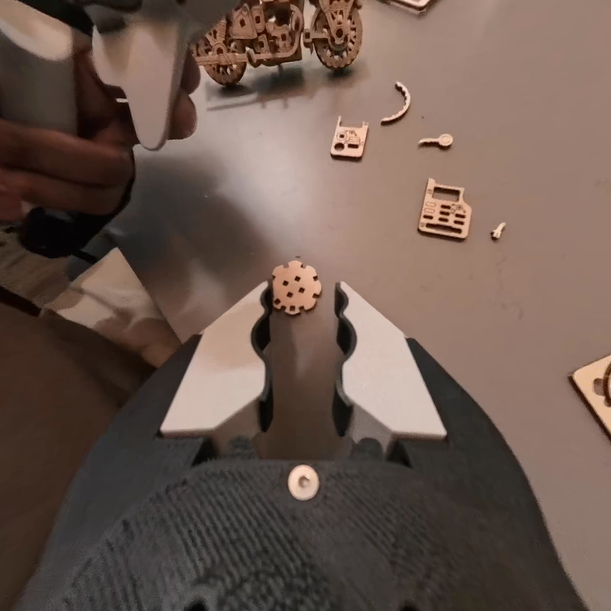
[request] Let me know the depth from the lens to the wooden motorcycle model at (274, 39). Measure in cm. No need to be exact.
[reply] Roughly 18 cm.
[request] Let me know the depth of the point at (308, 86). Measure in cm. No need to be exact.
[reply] Roughly 20 cm.
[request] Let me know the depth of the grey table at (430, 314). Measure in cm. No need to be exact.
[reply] Roughly 15 cm.
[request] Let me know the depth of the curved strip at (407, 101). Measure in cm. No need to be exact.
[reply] Roughly 18 cm.
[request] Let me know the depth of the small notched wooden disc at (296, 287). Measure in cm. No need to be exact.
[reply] Roughly 16 cm.
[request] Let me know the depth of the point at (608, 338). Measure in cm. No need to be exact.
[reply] Roughly 14 cm.
